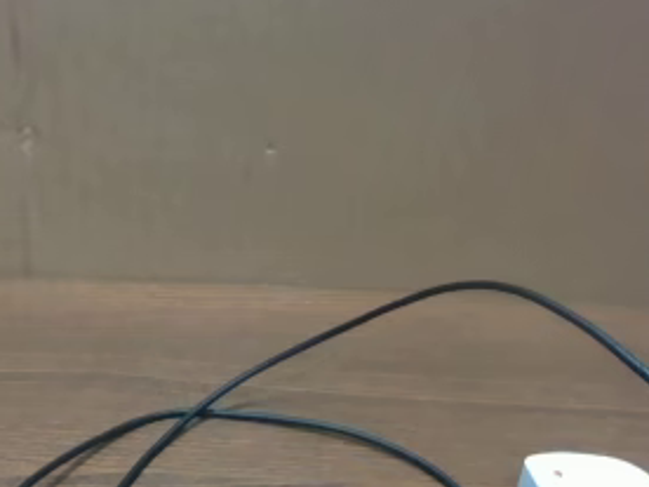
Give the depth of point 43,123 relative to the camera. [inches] 22.8 in
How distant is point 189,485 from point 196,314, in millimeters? 207 mm
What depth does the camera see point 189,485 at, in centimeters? 38.7 cm
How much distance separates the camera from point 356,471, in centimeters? 41.6 cm
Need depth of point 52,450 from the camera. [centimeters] 40.0 cm
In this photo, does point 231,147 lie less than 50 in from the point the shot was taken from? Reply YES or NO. YES
